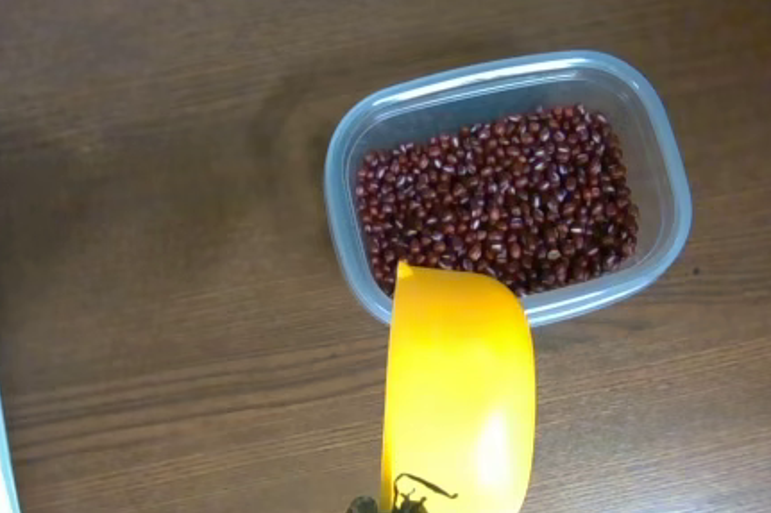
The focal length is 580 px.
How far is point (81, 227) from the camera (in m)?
0.328
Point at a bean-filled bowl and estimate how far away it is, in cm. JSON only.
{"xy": [503, 172], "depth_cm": 29.4}
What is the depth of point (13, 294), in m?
0.322
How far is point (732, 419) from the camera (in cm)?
32.5
